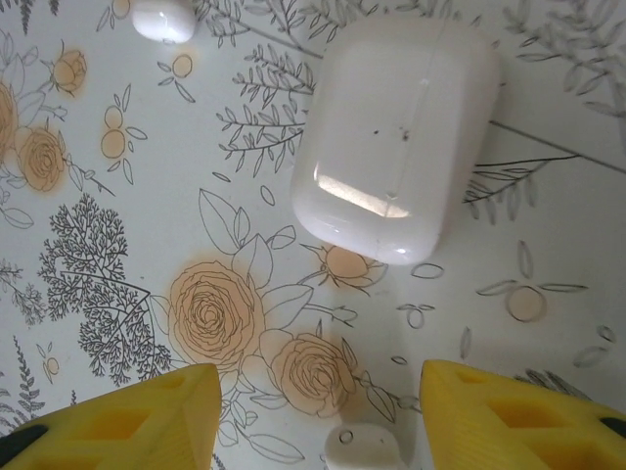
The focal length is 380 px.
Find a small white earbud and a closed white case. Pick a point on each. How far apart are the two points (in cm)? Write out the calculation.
Small white earbud: pixel (360, 452), depth: about 10.3 cm
Closed white case: pixel (396, 138), depth: about 8.7 cm
Difference across the image: about 8.2 cm
Depth difference = 10.3 - 8.7 = 1.6 cm
Straight-line distance = sqrt(difference across the image^2 + depth difference^2) = sqrt(8.2^2 + 1.6^2) = 8.4 cm
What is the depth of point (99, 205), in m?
0.152
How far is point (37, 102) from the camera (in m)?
0.163
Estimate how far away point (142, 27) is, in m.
0.126
